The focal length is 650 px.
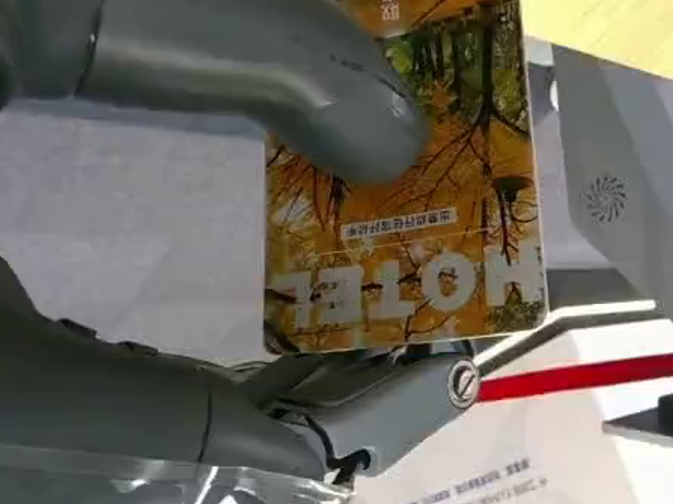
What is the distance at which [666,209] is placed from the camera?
1.091m

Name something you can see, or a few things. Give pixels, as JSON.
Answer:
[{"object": "card", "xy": [468, 161]}]

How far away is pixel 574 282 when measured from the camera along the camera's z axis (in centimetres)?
311.1

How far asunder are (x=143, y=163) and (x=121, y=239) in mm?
360

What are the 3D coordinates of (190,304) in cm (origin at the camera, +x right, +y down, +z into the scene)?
(-50.9, 18.5, 240.9)

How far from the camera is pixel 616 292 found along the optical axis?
3174 millimetres

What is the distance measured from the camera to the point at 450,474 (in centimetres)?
346.8

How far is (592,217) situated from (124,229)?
1248 millimetres

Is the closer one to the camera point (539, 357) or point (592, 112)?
point (592, 112)

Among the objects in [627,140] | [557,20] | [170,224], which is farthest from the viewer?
[170,224]

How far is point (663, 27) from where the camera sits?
363mm

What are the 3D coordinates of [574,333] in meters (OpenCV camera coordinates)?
(1.111, 0.380, 2.944)

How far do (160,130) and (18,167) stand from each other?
12.36 inches

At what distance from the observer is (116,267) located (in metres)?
2.032

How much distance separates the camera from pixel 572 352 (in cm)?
293.7

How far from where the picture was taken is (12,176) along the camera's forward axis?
5.061ft

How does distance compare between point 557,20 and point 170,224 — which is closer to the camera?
point 557,20

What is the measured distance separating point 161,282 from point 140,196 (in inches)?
20.13
